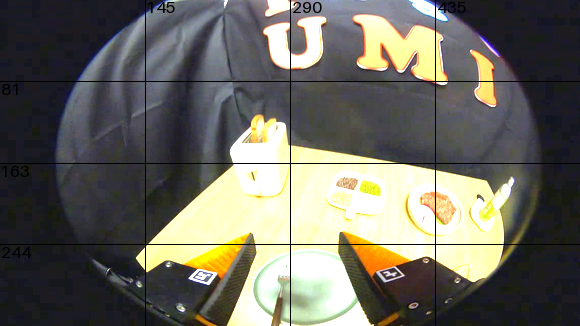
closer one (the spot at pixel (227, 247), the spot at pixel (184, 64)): the spot at pixel (227, 247)
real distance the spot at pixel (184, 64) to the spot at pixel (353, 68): 81.6 centimetres
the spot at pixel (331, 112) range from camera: 69.0 centimetres
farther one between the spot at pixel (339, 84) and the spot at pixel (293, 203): the spot at pixel (339, 84)
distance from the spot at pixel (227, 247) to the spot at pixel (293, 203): 37.1 centimetres
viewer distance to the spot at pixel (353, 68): 52.0 centimetres
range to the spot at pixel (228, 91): 83.1 centimetres
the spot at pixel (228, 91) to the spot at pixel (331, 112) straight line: 59.2 centimetres
